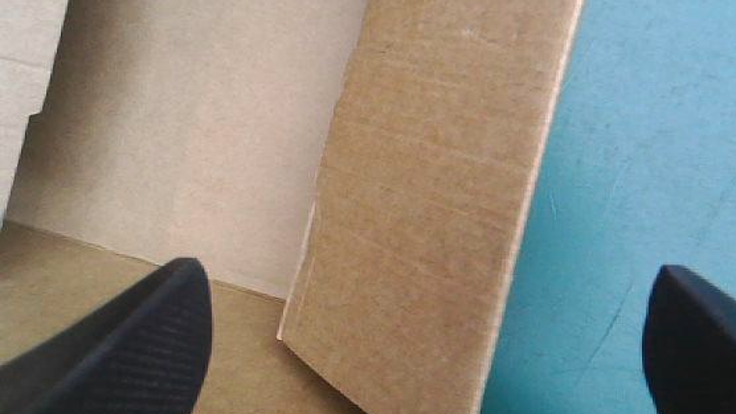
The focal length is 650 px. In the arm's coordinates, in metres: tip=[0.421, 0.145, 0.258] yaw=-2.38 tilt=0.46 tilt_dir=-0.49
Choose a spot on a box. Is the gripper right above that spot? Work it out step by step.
Box: at (301, 101)
Spot straight below the gripper: (455, 271)
Offset right in the image ≈ -0.086 m
Offset up in the image ≈ 0.061 m
Image right, in the arm's axes = (cos(yaw), sin(yaw)) = (cos(-2.38), sin(-2.38)) = (-0.724, -0.690)
Image up, in the arm's axes = (-sin(yaw), cos(yaw)) = (0.690, -0.724)
Move = offset right × image right + offset up × image up = -0.086 × (-0.724, -0.690) + 0.061 × (0.690, -0.724) = (0.104, 0.015) m
Target = tip + move = (0.421, 0.145) + (0.104, 0.015) = (0.525, 0.160) m
Length of the move = √(0.104² + 0.015²) = 0.105 m
Lined up (within 0.02 m)? 0.105 ≥ 0.02, so no
